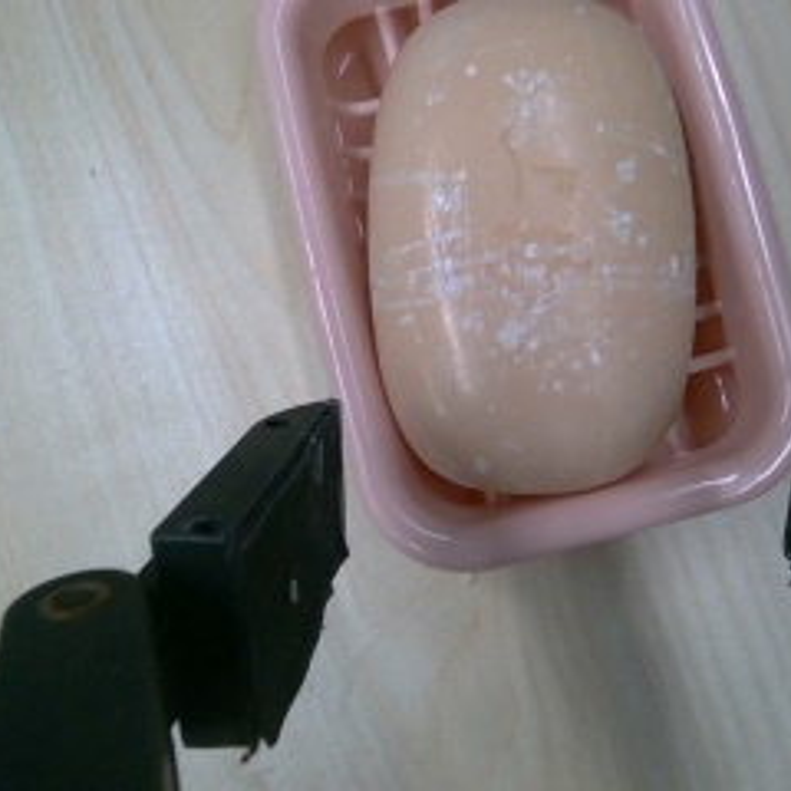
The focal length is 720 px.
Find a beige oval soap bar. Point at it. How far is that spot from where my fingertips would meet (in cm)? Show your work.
Where the fingertips would meet: at (553, 436), depth ~ 11.2 cm
Beige oval soap bar: at (528, 222), depth ~ 11.8 cm
Forward = object depth - fingertip depth = 11.8 - 11.2 = 0.6 cm
Right of the fingertips ~ -0.3 cm
Down from the fingertips ~ -3.5 cm
Straight-line distance = sqrt(forward**2 + right**2 + down**2) = sqrt(0.6**2 + (-0.3)**2 + (-3.5)**2) = 3.6 cm
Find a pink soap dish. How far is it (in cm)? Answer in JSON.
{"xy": [331, 41], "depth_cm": 13.8}
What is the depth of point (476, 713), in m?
0.155
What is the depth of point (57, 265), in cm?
16.2
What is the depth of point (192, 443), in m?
0.160
